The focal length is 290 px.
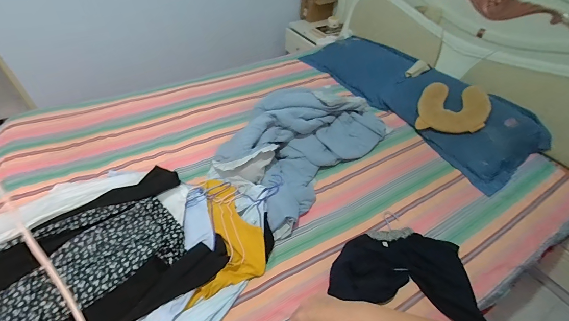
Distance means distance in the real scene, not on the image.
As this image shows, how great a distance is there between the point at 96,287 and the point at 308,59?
1.83m

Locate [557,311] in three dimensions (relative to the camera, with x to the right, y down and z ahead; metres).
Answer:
(1.316, 0.726, 1.331)

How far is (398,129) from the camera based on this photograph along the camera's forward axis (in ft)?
5.13

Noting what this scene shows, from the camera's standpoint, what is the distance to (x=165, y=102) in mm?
1683

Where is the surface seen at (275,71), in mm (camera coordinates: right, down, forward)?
(-60, -605, 1981)

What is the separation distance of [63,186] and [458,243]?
1.60 meters

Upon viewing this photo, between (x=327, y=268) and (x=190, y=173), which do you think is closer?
(x=327, y=268)

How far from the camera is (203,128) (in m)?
1.42

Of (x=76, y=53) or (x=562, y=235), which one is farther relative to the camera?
(x=76, y=53)

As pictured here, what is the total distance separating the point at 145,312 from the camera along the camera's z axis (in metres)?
0.80

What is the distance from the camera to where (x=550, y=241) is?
109.2 cm

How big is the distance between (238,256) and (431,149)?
1.17m

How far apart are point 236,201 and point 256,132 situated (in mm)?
289

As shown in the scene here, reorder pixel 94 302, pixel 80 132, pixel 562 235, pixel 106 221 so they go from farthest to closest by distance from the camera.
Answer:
pixel 80 132, pixel 562 235, pixel 106 221, pixel 94 302

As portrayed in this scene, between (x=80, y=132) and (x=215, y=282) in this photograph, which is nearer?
(x=215, y=282)

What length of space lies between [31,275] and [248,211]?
648 mm

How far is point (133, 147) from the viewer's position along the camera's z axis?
135.7cm

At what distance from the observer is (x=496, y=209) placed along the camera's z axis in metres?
1.25

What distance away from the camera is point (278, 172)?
1.20 meters

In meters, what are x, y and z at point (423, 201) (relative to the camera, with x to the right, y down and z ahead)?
(0.594, 0.175, 1.201)

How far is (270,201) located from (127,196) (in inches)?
20.58

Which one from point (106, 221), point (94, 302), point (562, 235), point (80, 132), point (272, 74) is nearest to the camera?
point (94, 302)

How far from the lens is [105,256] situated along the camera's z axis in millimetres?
869
